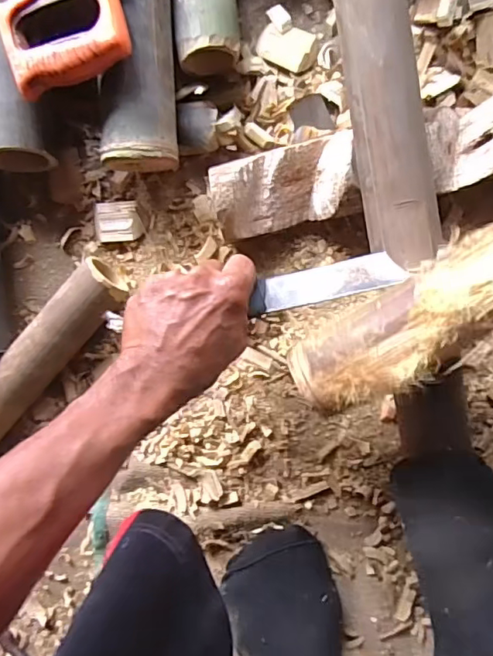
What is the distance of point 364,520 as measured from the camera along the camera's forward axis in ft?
1.713

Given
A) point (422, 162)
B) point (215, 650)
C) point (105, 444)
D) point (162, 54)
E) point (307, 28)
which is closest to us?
point (215, 650)

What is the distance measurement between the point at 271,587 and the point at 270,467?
107 mm

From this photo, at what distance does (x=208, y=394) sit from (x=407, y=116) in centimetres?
30.8

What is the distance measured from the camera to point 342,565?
1.728 feet

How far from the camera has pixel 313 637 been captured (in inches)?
19.04

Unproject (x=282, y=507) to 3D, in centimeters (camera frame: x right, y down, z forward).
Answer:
(3.3, 17.3, 53.4)

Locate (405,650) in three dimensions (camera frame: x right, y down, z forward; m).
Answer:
(0.145, 0.296, 0.520)

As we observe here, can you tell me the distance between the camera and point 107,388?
0.376 meters

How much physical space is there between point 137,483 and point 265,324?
20.6 cm

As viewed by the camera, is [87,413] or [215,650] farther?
[87,413]

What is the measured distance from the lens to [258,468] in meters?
0.537

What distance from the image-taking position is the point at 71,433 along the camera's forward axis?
0.358 meters

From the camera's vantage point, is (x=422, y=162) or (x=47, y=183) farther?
(x=47, y=183)

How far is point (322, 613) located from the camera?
49.5 cm

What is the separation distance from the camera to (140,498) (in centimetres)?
55.3

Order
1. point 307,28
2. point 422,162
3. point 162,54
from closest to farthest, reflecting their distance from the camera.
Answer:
point 422,162 → point 162,54 → point 307,28

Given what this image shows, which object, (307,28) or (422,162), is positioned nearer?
(422,162)

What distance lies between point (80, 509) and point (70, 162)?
1.166 ft

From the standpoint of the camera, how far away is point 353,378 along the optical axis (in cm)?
39.0

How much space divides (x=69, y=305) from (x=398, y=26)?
364 millimetres

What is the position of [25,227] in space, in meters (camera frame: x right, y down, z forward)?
(-0.233, -0.106, 0.553)

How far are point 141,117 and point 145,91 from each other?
0.023 meters
